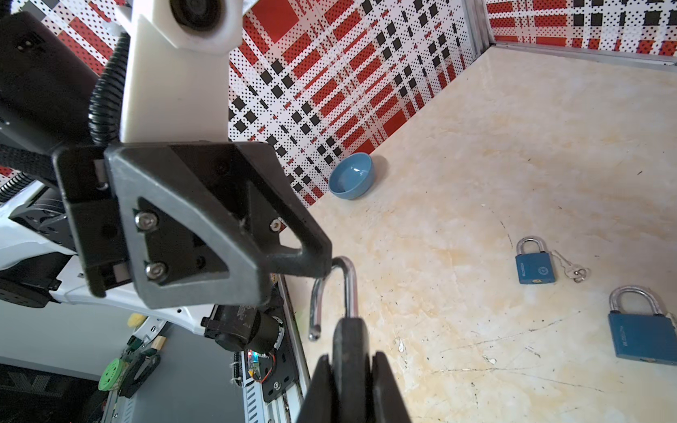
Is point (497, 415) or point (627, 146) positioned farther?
point (627, 146)

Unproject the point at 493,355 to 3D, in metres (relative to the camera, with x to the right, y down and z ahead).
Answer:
(0.189, 0.165, 0.321)

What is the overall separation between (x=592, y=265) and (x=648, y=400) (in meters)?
0.131

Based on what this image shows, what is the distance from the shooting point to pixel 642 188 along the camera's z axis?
33.0 centimetres

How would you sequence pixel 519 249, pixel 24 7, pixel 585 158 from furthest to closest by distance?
pixel 24 7 > pixel 585 158 > pixel 519 249

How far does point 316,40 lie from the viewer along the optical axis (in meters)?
0.593

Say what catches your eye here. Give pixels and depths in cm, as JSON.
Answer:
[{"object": "table", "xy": [500, 149], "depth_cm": 48.3}]

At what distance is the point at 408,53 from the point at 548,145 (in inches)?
15.55

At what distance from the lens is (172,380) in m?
0.630

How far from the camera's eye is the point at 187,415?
0.542 metres

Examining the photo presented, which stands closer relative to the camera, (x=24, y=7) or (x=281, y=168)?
(x=281, y=168)

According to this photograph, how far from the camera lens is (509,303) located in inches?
13.47

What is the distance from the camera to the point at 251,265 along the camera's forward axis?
87mm

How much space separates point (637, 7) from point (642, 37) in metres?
0.050

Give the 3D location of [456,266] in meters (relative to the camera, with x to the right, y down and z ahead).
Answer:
(0.182, 0.079, 0.409)

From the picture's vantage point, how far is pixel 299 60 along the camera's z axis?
1.976 ft

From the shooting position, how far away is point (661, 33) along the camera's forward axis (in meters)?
0.424

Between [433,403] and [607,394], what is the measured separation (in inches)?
6.79
